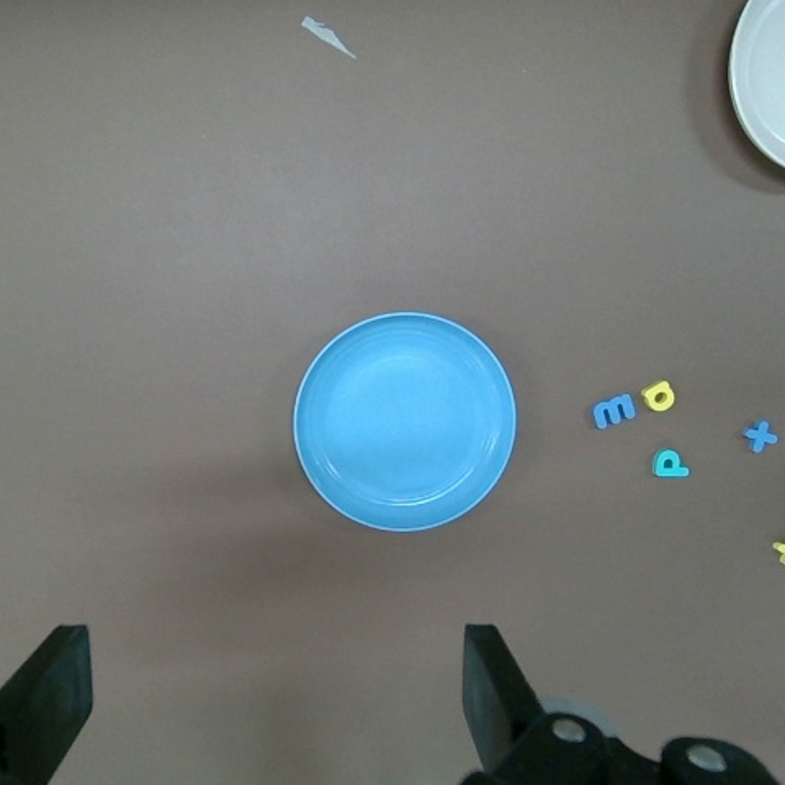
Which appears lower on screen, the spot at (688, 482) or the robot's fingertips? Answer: the robot's fingertips
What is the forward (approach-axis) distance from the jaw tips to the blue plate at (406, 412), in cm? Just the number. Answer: 41.8
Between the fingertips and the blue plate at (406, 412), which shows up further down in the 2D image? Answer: the fingertips
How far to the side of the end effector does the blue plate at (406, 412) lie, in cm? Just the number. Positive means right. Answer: 8.9
